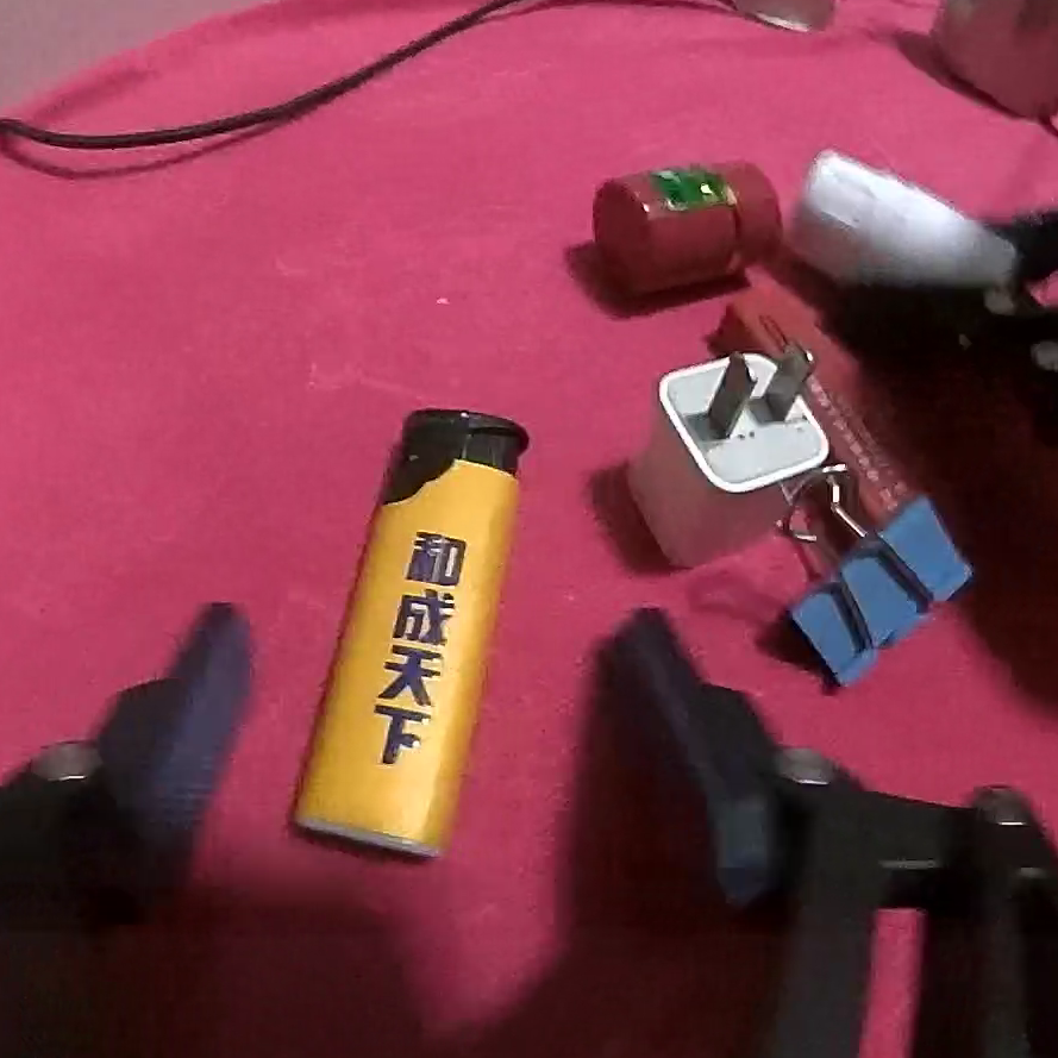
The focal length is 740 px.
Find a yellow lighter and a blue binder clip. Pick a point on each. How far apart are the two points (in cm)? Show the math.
Yellow lighter: pixel (411, 658), depth ≈ 10.8 cm
Blue binder clip: pixel (906, 568), depth ≈ 10.7 cm
Gap in the image plane ≈ 8.6 cm
Depth gap = 10.8 - 10.7 = 0.1 cm
Straight-line distance = √(gap in the image plane² + depth gap²) = √(8.6² + 0.1²) = 8.6 cm
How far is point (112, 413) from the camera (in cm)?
15.2
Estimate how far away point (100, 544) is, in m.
0.13
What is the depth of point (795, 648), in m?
0.12
